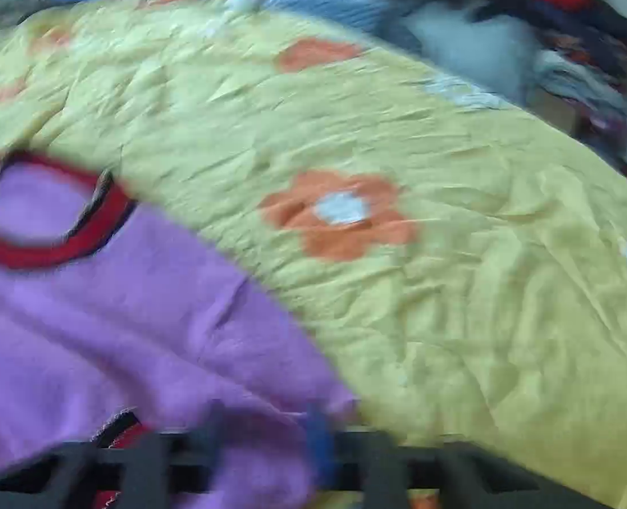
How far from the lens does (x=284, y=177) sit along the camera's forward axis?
30.1 centimetres

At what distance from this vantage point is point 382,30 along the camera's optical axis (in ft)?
2.618

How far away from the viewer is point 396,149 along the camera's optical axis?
0.350 m

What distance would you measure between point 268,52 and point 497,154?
301 mm

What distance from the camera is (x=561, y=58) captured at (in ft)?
4.511

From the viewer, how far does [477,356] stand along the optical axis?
0.209 metres

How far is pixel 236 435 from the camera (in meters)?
0.155

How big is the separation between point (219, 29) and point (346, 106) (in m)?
0.295

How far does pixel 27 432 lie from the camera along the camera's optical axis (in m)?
0.142

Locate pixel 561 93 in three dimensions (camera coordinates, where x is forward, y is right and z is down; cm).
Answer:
(147.7, 103.5, -69.2)

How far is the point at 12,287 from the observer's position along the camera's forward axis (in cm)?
19.9

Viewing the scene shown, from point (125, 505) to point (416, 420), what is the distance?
15.0cm

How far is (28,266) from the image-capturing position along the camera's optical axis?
0.700 ft

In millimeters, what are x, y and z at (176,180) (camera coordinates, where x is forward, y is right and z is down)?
(290, -95, -54)

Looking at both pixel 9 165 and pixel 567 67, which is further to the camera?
pixel 567 67

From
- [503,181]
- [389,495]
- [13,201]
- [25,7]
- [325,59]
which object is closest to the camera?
[389,495]

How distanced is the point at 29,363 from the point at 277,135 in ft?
0.841

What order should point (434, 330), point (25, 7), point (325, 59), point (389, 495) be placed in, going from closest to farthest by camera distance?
point (389, 495) < point (434, 330) < point (325, 59) < point (25, 7)

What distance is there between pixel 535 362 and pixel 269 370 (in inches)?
5.76

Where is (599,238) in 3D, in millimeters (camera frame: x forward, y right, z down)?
(304, 243, -22)

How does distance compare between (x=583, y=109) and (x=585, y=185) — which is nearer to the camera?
(x=585, y=185)

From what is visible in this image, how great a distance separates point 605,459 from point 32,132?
19.75 inches

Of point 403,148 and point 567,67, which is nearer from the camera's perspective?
point 403,148
